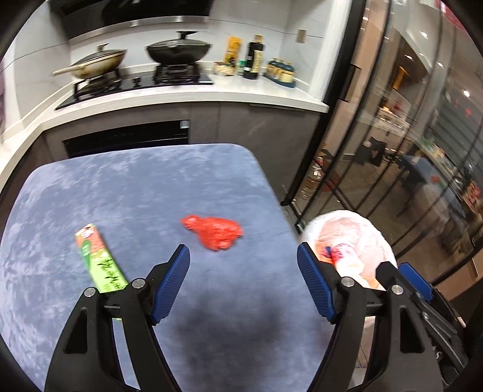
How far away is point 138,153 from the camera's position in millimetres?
391

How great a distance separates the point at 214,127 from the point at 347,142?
23.92 inches

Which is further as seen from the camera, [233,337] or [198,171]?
[198,171]

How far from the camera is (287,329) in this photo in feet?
0.654

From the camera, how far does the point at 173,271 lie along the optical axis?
0.289ft

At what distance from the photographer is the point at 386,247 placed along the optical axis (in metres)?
0.332

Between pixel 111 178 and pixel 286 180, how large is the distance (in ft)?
3.223

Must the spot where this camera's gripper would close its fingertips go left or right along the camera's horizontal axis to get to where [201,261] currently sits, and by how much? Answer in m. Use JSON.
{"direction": "left", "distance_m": 0.059}

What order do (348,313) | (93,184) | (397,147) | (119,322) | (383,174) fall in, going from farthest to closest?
(383,174)
(397,147)
(93,184)
(119,322)
(348,313)

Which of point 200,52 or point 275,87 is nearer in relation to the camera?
point 200,52

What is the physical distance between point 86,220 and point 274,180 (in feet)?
3.227

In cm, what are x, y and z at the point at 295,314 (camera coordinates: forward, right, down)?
(21.6, 7.5, 16.9)

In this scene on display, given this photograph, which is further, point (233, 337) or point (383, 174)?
point (383, 174)

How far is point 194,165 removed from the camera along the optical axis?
391mm

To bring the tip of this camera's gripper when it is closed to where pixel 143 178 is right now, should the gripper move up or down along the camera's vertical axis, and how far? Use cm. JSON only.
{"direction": "up", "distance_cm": 7.0}

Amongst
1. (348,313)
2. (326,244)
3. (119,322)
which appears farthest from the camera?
(326,244)

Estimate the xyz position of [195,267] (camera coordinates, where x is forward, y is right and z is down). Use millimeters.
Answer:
(243, -66, 101)

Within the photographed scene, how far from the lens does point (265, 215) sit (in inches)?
13.11

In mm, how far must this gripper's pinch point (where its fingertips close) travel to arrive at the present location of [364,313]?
94

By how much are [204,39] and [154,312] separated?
4.138 ft

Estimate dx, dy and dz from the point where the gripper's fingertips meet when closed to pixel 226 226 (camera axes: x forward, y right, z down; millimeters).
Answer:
(129, -22, 9)

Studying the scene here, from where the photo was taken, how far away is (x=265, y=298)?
229 millimetres

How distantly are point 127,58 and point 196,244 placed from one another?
1.196 metres

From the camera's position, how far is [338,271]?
0.343m

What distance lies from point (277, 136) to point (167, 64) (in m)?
0.637

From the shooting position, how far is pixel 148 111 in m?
0.575

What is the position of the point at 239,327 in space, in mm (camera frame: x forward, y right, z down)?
(196, -3, 169)
